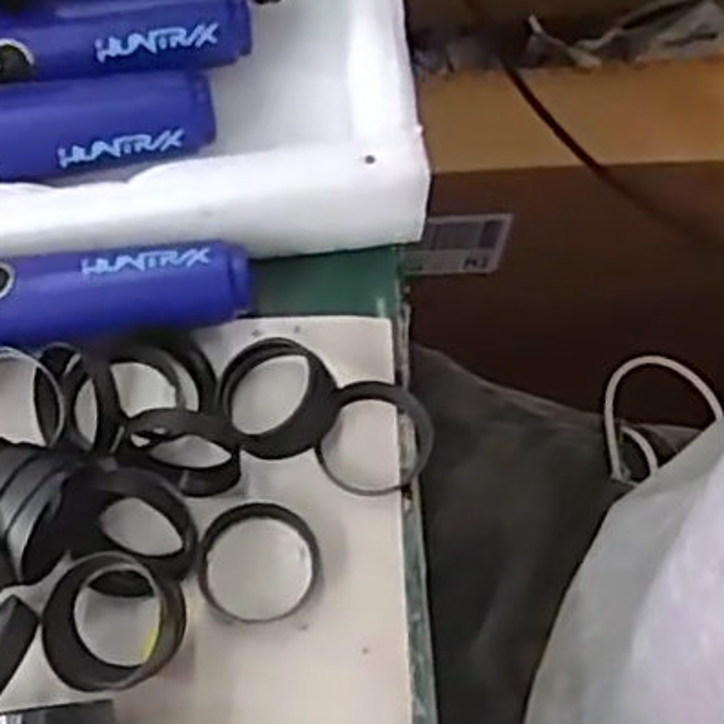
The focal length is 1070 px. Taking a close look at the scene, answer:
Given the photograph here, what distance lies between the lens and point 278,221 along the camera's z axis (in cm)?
41.5

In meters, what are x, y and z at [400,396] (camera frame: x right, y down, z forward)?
(0.015, 0.014, 0.407)

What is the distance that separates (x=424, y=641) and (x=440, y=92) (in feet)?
1.528

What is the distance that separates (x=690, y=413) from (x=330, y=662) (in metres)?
0.289

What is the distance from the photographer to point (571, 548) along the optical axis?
1.737ft

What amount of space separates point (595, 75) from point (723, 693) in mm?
513

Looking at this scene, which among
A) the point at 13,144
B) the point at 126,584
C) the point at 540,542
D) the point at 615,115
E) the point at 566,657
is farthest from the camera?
the point at 615,115

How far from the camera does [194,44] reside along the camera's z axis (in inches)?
16.71

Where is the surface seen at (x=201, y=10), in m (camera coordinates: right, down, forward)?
(-0.061, -0.134, 0.425)

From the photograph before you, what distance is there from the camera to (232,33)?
1.405 ft

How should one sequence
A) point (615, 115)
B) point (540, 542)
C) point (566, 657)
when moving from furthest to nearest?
point (615, 115)
point (540, 542)
point (566, 657)

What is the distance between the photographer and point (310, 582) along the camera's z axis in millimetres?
378

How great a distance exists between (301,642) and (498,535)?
0.194 metres

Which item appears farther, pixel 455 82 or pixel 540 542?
pixel 455 82

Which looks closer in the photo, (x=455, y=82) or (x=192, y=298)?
(x=192, y=298)

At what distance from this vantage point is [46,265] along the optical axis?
393mm

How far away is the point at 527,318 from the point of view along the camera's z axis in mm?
842

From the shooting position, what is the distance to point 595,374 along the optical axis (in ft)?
2.896

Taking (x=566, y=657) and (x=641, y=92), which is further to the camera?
(x=641, y=92)

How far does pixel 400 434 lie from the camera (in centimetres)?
40.8

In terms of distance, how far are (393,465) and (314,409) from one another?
3.6cm

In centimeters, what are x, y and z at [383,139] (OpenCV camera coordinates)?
(0.8, -8.4, 41.5)

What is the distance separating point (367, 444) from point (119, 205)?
0.415 ft
